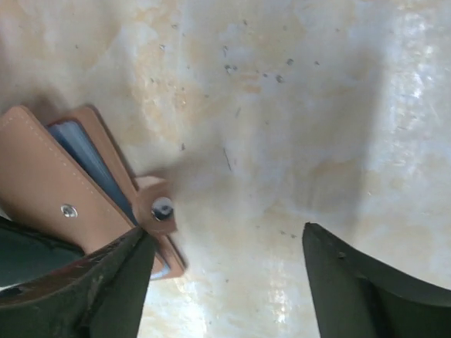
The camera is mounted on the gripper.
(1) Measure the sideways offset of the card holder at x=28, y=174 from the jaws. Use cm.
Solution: 10.0 centimeters left
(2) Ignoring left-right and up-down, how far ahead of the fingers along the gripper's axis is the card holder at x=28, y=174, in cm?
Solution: 2.9 centimeters
